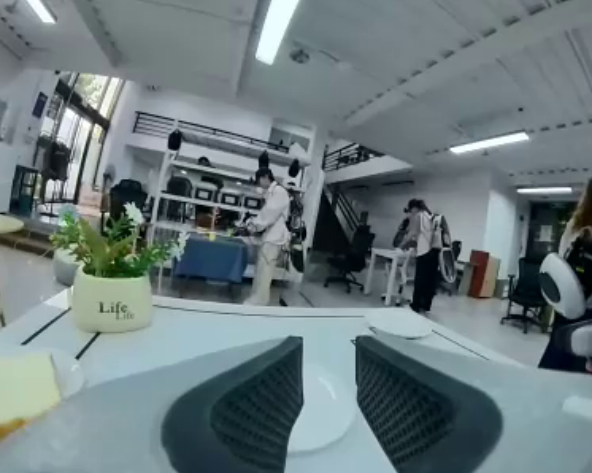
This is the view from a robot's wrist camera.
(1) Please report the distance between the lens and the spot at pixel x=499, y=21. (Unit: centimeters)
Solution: Its depth is about 106.5 cm.
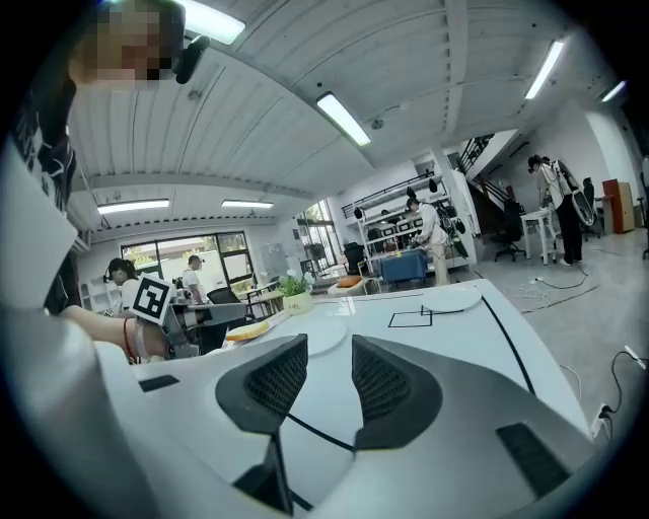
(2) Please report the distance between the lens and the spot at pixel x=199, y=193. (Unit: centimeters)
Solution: Its depth is about 228.8 cm.
